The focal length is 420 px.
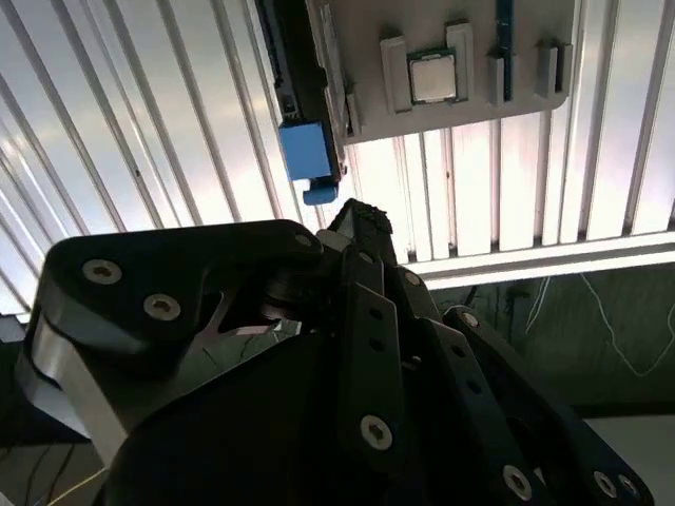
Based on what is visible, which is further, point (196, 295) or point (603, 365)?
point (603, 365)

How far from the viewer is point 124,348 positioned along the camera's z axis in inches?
2.63

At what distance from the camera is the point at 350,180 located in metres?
0.38

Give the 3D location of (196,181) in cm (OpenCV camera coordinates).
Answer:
(-12.8, -6.4, 38.6)

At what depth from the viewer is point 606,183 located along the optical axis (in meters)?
0.36

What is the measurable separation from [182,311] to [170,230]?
22 mm

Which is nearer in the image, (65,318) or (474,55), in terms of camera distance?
(65,318)

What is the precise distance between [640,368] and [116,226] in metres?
1.86

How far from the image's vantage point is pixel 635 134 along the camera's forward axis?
1.117ft

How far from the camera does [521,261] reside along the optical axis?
41.0 centimetres

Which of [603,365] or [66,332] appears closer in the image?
[66,332]

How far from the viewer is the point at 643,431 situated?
1.64m

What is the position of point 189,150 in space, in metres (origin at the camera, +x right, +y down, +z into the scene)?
(-0.130, -0.090, 0.370)

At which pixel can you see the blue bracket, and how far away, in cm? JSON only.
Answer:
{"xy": [305, 153], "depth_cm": 19.9}

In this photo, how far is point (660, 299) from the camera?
4.637 ft

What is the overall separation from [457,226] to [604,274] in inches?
49.60

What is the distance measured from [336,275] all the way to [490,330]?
0.05m

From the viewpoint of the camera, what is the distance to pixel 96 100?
351 mm

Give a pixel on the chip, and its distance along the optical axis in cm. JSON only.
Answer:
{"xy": [431, 78], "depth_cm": 31.1}
